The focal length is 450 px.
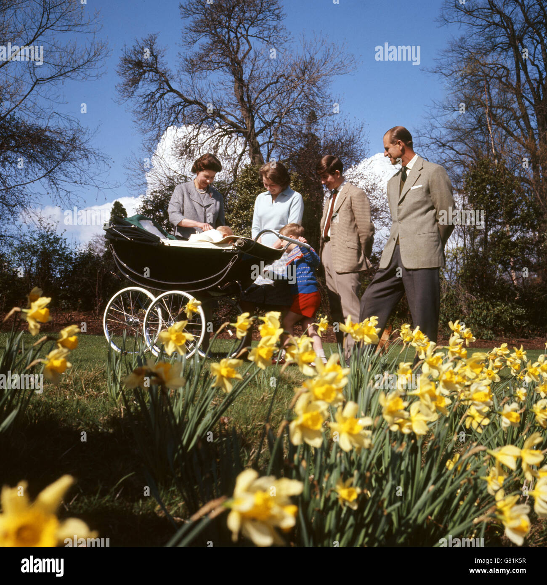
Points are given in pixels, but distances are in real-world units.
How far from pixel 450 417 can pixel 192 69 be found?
16.8m

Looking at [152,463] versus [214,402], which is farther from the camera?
[214,402]

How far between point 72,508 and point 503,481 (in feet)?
3.77

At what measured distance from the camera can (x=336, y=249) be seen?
13.3 feet

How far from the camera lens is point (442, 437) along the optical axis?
1297mm

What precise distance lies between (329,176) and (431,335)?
1.75 metres

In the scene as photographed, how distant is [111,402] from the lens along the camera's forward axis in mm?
2018

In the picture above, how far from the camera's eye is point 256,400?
2.29 metres

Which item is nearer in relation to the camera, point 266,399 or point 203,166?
point 266,399

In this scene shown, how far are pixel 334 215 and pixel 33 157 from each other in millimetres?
9288

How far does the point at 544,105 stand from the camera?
16.8m

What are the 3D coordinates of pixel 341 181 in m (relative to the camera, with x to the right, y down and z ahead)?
(0.63, -1.03, 4.14)

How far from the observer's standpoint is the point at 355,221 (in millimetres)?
4016

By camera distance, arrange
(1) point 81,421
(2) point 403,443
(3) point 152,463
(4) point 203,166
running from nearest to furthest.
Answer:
1. (2) point 403,443
2. (3) point 152,463
3. (1) point 81,421
4. (4) point 203,166

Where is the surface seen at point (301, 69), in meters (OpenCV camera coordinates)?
(0.96, -7.51, 15.07)

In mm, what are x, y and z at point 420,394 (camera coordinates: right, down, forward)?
(341, 238, 1038)

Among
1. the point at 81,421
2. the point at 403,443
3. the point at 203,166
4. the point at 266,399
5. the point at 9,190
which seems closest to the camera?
the point at 403,443

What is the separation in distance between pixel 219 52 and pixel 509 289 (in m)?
12.1

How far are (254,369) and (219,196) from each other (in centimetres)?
267

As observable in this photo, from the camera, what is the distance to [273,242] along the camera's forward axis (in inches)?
164

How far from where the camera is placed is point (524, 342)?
36.0 feet

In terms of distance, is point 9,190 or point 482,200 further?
point 482,200

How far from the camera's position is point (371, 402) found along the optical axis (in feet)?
5.21
